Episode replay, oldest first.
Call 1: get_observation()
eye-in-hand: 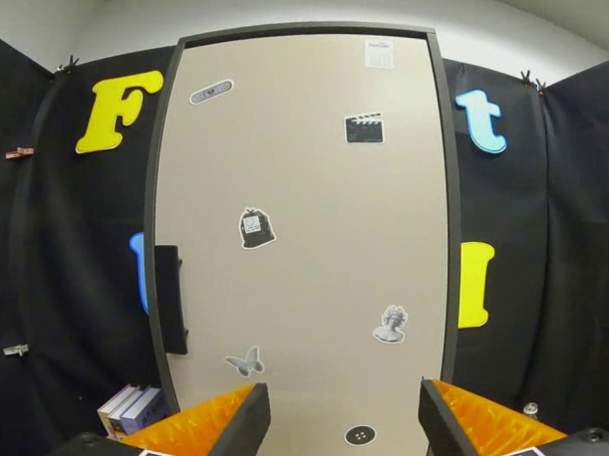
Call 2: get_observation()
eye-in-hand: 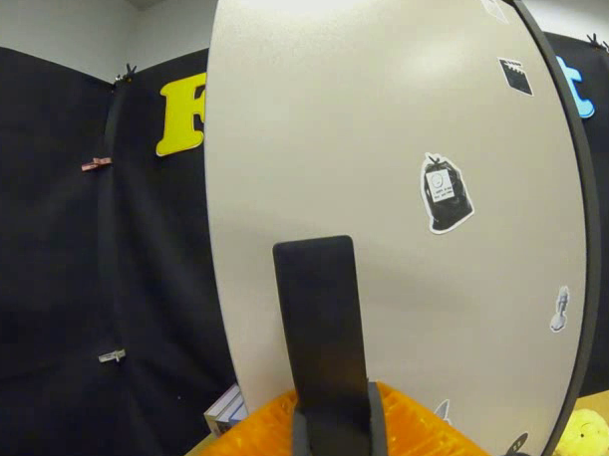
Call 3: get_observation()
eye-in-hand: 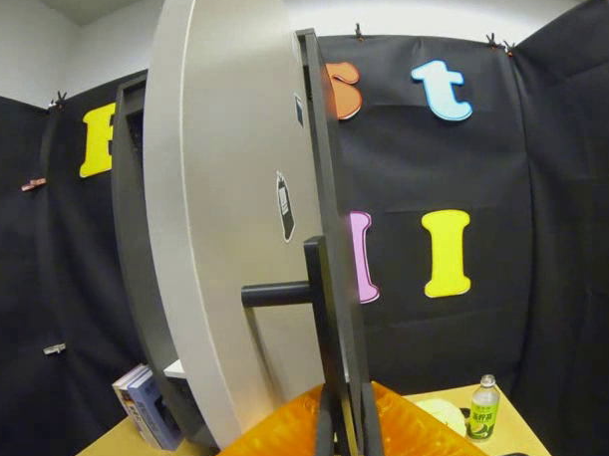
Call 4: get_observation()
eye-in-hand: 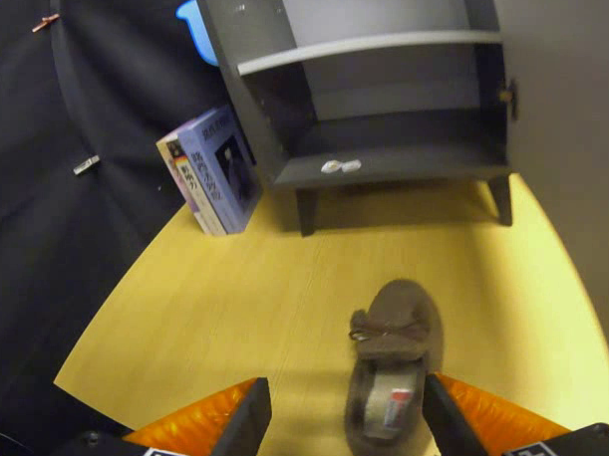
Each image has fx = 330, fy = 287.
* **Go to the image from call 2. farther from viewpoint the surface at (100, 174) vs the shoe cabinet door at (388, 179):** The surface at (100, 174).
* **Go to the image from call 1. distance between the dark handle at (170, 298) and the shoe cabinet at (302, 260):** 18 cm.
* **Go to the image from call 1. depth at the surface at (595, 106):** 64 cm.
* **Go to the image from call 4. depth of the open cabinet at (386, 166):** 42 cm.
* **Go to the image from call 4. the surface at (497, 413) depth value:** 8 cm.
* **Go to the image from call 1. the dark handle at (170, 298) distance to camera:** 38 cm.
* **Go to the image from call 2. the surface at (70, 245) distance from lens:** 87 cm.
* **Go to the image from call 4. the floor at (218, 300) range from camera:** 48 cm.
